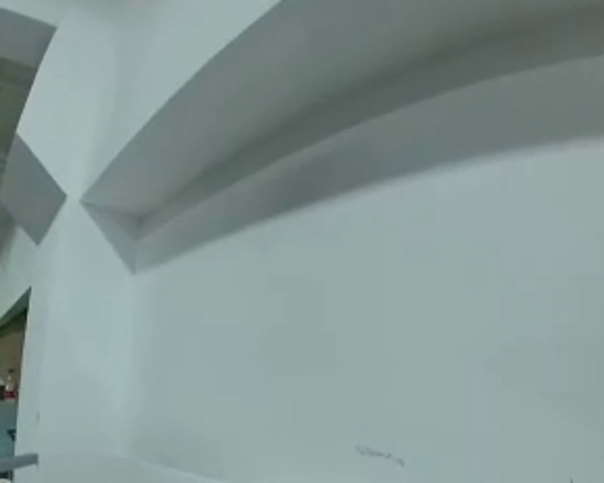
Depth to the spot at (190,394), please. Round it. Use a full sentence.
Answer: In camera coordinates, the spot at (190,394) has a depth of 44 centimetres.
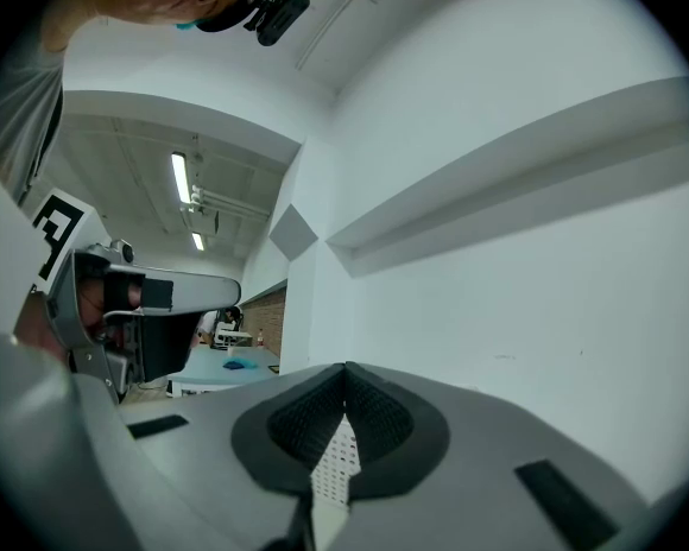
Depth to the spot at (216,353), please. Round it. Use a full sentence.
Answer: In camera coordinates, the spot at (216,353) has a depth of 129 centimetres.
